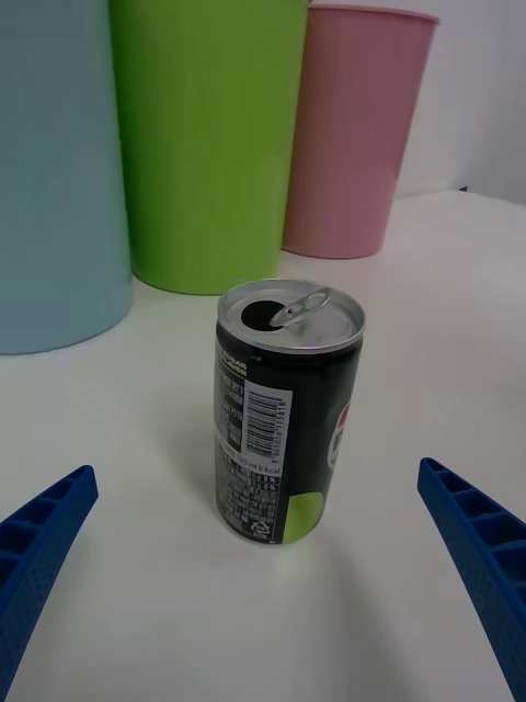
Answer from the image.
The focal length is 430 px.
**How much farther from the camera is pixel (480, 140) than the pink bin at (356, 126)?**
39.4 cm

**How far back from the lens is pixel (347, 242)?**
47.9 cm

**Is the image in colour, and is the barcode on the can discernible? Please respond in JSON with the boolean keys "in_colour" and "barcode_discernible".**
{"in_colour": true, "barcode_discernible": true}

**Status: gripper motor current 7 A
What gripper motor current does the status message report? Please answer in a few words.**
7 A

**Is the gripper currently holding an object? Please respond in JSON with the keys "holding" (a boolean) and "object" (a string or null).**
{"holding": false, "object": null}

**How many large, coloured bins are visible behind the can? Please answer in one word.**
Three

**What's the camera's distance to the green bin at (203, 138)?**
31.6 cm

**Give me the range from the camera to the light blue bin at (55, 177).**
25.4 cm

